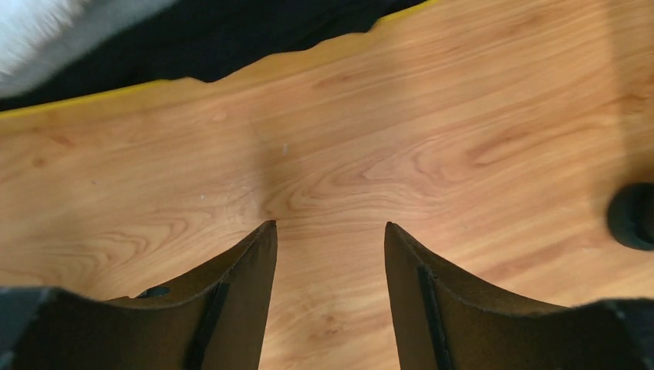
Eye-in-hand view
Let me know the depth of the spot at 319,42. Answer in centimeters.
22.2

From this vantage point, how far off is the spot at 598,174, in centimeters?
25.9

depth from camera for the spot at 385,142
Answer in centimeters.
23.6

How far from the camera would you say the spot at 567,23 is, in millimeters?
240

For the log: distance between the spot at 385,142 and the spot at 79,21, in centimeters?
20.6

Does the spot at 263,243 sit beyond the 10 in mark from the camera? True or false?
false

